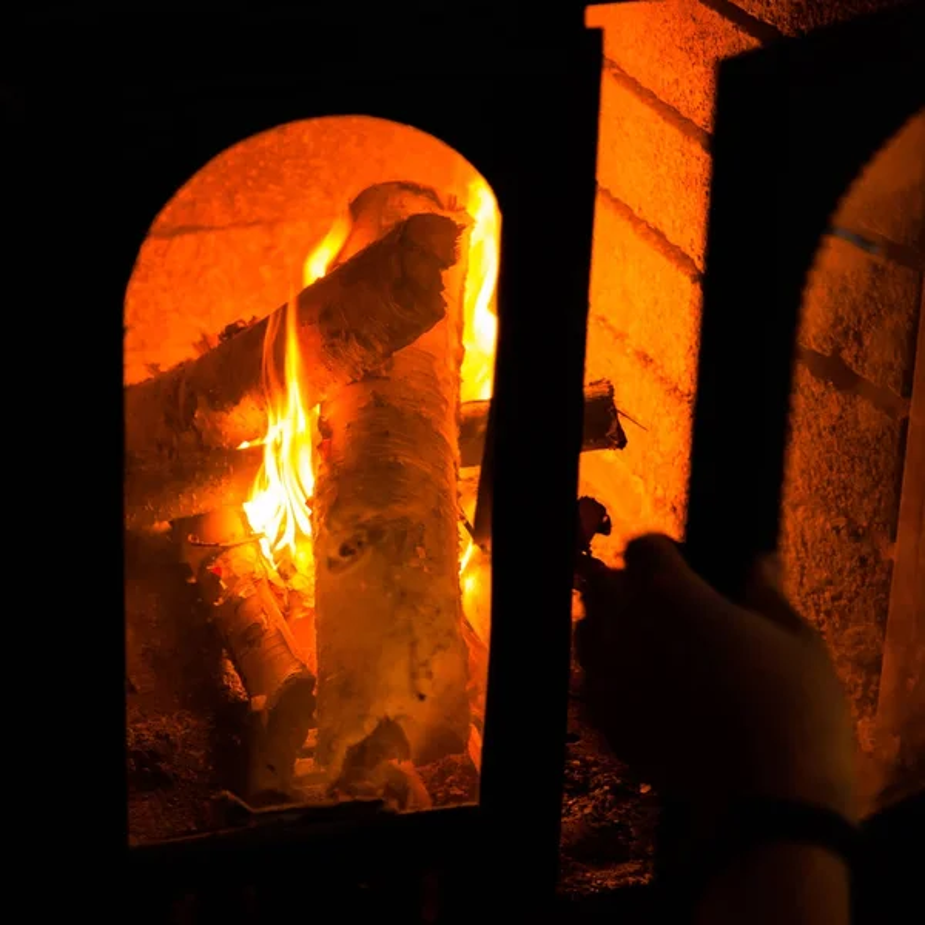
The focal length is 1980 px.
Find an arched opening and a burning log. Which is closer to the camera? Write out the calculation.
Arched opening: at (310, 474), depth ≈ 108.5 cm
Burning log: at (392, 544), depth ≈ 98.2 cm
Comparison: 98.2 < 108.5
Answer: burning log
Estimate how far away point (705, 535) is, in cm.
103.4
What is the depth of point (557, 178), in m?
0.849
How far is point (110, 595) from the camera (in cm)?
84.9
